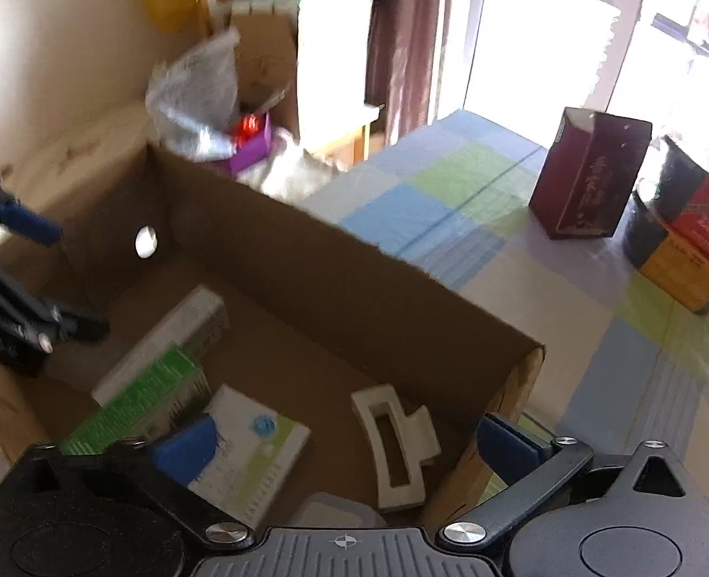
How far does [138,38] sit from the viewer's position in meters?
1.103

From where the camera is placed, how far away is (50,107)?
100.6cm

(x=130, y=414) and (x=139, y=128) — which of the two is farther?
(x=139, y=128)

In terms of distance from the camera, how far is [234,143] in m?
0.931

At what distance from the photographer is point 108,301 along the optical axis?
322 mm

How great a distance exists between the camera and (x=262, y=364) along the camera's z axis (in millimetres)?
302

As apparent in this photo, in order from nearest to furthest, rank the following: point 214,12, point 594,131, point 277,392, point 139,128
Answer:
1. point 277,392
2. point 594,131
3. point 214,12
4. point 139,128

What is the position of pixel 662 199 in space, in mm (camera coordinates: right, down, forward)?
(341, -106, 347)

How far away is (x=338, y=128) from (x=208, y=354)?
1089 mm

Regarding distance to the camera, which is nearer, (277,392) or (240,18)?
(277,392)

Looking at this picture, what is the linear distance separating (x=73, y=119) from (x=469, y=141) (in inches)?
53.26

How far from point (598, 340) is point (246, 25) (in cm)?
108.6

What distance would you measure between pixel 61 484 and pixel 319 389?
0.779 feet

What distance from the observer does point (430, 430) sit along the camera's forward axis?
0.247 meters

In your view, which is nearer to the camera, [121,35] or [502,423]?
[502,423]

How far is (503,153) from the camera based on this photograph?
0.549m

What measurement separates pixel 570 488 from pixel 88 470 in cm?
10.6

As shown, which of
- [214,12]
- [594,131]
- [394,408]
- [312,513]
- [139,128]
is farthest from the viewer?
[139,128]

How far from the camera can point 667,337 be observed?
0.353 m

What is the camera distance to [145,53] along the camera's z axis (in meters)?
1.170

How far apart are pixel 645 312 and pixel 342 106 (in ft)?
3.646

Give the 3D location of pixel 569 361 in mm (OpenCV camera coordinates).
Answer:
(195, 63, 329)

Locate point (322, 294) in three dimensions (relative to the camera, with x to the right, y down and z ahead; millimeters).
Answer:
(-21, 4, 269)
